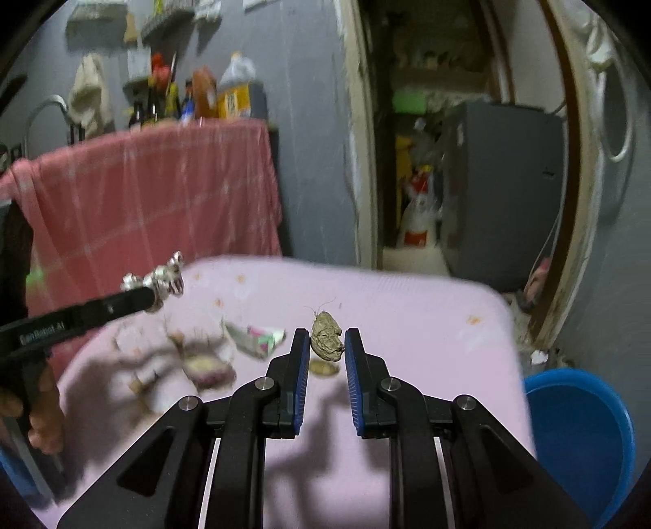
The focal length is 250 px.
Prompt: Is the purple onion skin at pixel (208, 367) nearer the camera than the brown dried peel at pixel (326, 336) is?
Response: No.

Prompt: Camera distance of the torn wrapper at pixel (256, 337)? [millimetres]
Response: 214

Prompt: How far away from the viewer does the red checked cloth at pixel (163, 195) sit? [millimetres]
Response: 335

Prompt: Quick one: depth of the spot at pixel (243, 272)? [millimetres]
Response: 326

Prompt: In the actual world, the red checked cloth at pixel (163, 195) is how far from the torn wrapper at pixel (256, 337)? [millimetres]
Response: 296

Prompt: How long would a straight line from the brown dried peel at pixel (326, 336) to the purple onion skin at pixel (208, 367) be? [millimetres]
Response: 106

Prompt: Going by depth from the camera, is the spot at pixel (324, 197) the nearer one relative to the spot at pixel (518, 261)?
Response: Yes.

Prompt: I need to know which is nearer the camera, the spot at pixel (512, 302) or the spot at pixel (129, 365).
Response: spot at pixel (129, 365)

